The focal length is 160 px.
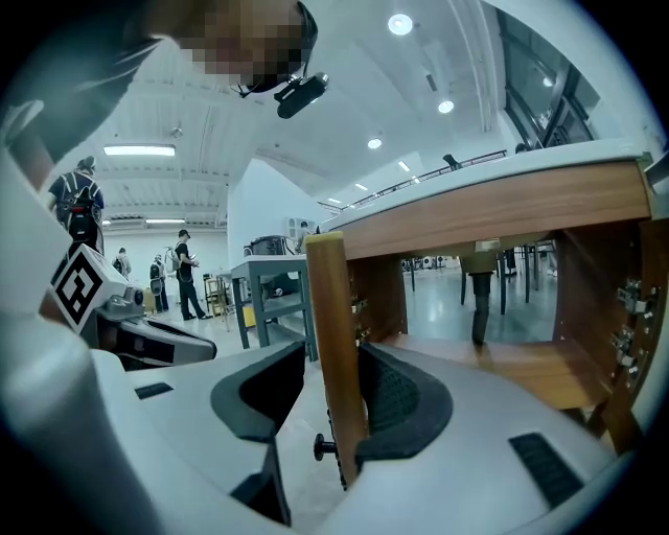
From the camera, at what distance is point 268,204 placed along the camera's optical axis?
3384 millimetres

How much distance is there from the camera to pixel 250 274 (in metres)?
0.815

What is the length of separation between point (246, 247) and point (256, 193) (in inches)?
54.90

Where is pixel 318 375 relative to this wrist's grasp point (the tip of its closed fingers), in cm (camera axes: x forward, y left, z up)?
(74.3, 9.0, -63.6)

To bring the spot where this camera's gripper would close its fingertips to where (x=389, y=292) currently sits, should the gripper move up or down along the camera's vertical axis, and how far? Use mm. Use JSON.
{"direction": "down", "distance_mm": 39}

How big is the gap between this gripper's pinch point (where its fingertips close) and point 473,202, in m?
0.234

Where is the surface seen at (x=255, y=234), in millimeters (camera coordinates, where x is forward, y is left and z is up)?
(2968, 1590, 603)

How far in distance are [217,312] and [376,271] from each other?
334.9cm

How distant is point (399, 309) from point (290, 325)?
110.6 cm

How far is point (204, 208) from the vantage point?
3.488 metres

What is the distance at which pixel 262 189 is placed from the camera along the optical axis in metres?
3.296

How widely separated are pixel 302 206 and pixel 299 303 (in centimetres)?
397.5

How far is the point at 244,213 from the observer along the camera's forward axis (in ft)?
9.224

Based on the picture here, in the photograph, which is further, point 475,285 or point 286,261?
point 286,261

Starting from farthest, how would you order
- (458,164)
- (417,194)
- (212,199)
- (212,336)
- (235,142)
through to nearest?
(212,199) > (235,142) > (212,336) > (458,164) > (417,194)

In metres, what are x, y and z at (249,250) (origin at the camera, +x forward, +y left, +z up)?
(2.510, 1.457, 0.241)

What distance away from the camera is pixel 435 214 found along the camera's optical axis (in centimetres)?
19.3

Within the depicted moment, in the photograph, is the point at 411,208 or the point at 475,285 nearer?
the point at 411,208

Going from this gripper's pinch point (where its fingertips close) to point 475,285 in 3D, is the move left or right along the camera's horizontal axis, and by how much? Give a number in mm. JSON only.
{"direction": "right", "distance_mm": 331}

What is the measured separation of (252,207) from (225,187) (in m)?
0.839

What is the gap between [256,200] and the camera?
122.24 inches

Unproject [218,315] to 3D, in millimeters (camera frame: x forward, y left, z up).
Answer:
(2614, 2263, -1002)

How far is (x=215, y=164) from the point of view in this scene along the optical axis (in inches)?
87.74

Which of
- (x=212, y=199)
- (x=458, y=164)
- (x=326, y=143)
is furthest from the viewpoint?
(x=326, y=143)

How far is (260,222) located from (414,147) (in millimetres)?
5785

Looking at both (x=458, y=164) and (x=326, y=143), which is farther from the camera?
(x=326, y=143)

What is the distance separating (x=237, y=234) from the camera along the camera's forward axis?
8.526ft
